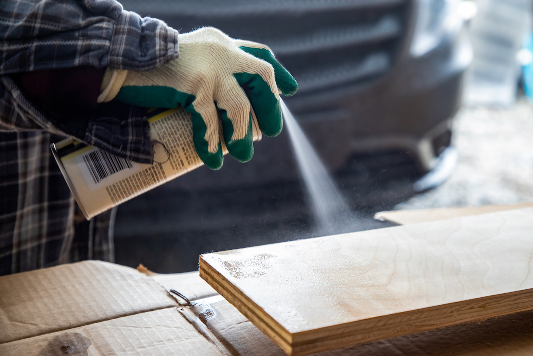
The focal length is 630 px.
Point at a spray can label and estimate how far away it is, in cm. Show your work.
Position in the image: (127, 175)
Opposite edges: (68, 184), (256, 122)
Apparent size = √((256 − 68)² + (184 − 122)²) = 198 px
Physical size ≈ 17.8 cm
Distance from the camera = focal length × physical size / apparent size = 630 × 17.8 / 198 = 56.6 cm
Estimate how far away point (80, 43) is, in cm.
52.2
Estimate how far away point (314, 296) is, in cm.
48.3
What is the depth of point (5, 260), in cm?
70.4
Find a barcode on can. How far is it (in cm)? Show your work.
Position in the image: (104, 164)
Opposite edges: (85, 163), (132, 165)
Apparent size = √((132 − 85)² + (165 − 163)²) = 47 px
Physical size ≈ 4.2 cm
Distance from the camera = focal length × physical size / apparent size = 630 × 4.2 / 47 = 56.3 cm
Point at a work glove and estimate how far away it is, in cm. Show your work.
Position in the image: (212, 91)
Opposite edges: (105, 77), (292, 94)
Apparent size = √((292 − 105)² + (94 − 77)²) = 188 px
Physical size ≈ 16.5 cm
Distance from the camera = focal length × physical size / apparent size = 630 × 16.5 / 188 = 55.3 cm
